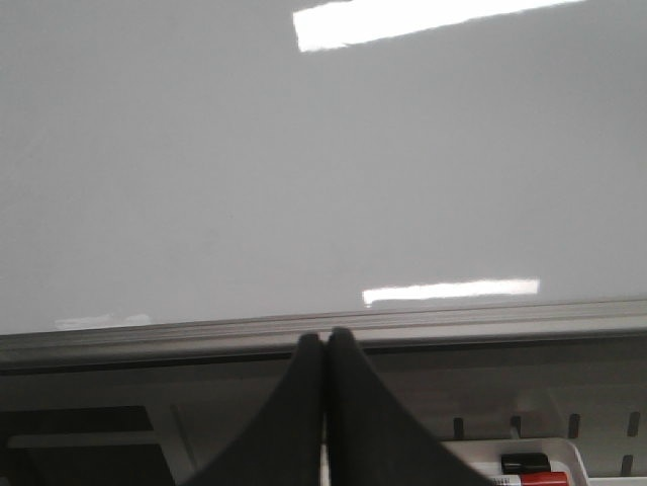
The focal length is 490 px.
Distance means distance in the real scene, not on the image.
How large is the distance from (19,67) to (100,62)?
62mm

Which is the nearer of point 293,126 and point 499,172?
point 499,172

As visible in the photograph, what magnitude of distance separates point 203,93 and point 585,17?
235 mm

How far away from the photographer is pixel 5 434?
1.343 feet

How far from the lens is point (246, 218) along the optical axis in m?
0.308

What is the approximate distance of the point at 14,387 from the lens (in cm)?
34.2

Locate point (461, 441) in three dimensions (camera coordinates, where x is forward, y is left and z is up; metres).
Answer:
(0.369, -0.099, -0.155)

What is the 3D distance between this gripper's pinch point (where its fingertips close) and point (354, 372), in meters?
0.026

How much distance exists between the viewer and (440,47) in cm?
30.0

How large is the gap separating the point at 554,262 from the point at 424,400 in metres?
0.138

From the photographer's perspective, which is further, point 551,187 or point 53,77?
point 53,77

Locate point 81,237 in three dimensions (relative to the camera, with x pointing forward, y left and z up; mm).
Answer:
(325, 160, -3)

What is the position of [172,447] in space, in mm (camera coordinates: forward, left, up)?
(389, 121, -167)

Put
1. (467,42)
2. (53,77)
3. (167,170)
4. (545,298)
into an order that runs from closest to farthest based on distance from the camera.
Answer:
(545,298) → (467,42) → (167,170) → (53,77)

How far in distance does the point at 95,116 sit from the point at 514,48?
10.63 inches

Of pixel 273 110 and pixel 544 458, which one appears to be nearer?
pixel 273 110

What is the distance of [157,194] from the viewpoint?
32.0 cm

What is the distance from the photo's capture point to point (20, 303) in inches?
12.83

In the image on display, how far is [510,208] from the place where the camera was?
0.284 metres

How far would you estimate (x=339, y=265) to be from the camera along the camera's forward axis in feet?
0.969

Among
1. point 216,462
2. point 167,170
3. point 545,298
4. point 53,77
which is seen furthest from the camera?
point 53,77

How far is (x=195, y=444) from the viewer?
38.8 centimetres

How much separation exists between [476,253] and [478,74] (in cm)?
10.6

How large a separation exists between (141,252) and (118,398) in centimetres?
11.5

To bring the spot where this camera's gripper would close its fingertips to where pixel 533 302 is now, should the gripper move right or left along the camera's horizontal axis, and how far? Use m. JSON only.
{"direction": "right", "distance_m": 0.113}

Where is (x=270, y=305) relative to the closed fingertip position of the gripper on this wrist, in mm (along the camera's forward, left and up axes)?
(181, 35, -12)

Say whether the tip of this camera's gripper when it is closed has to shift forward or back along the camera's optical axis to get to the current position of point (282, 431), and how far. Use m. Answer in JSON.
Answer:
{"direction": "back", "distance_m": 0.044}
